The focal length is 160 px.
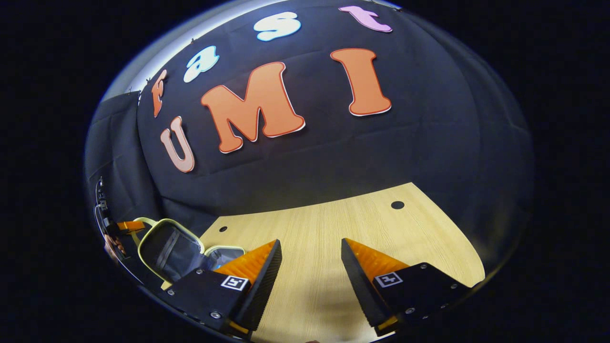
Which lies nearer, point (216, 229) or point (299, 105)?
point (299, 105)

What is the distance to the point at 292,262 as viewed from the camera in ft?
1.328

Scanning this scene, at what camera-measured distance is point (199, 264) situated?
1.132 ft

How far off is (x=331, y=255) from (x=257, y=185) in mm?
421

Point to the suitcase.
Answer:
(169,247)

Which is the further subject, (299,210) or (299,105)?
(299,210)

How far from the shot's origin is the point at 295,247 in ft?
1.532

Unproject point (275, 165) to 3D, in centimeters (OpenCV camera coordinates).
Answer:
(-11.7, -4.8, 55.7)

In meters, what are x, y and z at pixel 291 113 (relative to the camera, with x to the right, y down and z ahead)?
(-0.048, -0.231, 0.450)

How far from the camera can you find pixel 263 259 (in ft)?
0.349

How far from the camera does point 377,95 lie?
0.395m

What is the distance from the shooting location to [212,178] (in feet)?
1.995

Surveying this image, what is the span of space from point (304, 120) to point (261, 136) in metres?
0.160

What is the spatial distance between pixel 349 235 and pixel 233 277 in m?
0.452

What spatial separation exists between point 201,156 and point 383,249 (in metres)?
0.788

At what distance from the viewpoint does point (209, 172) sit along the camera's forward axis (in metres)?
0.594

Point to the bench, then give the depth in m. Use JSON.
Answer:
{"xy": [333, 224], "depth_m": 0.524}

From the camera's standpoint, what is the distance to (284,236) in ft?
1.738

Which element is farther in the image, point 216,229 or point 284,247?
point 216,229
